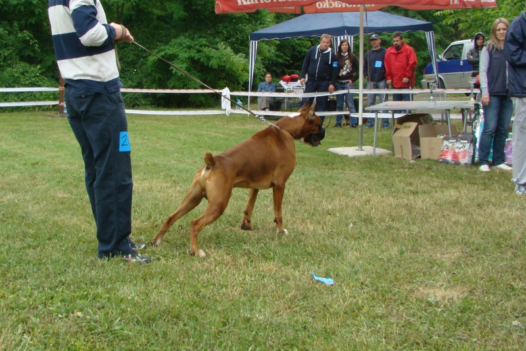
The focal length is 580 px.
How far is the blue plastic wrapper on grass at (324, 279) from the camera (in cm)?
366.4
